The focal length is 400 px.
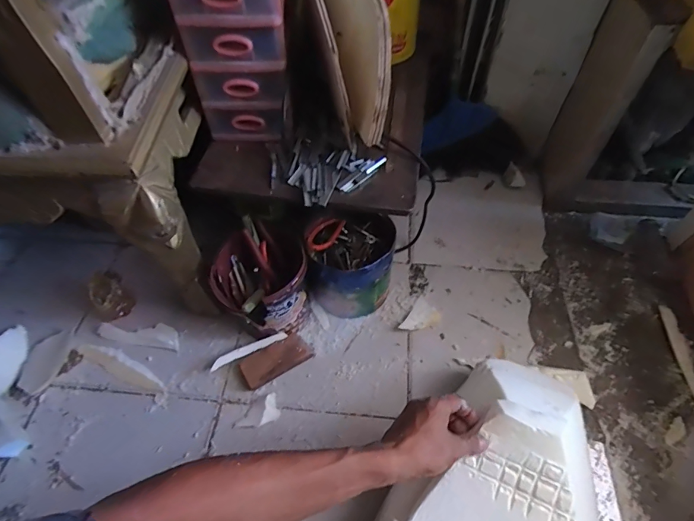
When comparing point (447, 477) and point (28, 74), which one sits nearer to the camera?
point (28, 74)

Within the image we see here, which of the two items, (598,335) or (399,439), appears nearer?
(399,439)

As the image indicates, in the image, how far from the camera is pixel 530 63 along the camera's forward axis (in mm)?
772

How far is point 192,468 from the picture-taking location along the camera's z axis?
35.0cm

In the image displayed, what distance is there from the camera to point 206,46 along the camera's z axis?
54.9 cm

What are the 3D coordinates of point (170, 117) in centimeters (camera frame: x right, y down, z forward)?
(-23.8, -19.2, 53.6)

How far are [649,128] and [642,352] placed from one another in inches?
17.16

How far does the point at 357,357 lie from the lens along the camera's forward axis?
2.203 feet

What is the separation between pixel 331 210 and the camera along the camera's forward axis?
0.680 metres

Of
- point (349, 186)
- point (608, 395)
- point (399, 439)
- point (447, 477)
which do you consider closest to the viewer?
point (399, 439)

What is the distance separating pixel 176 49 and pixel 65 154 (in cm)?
22.4

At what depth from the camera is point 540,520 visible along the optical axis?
430mm

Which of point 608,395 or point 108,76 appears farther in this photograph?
point 608,395

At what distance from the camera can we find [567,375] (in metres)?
0.631

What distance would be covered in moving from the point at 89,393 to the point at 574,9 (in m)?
1.046

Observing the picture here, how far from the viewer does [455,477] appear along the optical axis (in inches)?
17.98

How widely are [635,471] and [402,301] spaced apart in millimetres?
424

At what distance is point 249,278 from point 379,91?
1.162ft

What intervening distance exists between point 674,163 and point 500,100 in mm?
392

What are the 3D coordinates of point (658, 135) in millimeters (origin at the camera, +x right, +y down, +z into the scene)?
(623, -249, 788)

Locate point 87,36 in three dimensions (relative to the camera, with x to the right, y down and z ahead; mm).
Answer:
(-282, -243, 433)

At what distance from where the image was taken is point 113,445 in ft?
1.956

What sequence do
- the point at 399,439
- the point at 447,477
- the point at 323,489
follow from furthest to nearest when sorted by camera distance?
the point at 447,477 > the point at 399,439 > the point at 323,489
